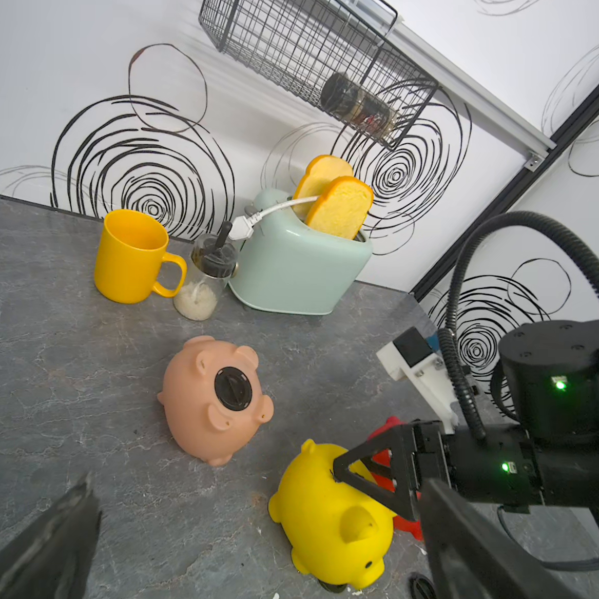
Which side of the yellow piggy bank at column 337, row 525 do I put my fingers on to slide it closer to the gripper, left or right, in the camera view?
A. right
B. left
A. right
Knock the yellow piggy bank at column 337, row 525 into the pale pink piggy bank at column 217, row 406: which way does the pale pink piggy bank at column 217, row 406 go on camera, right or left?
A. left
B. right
A. left
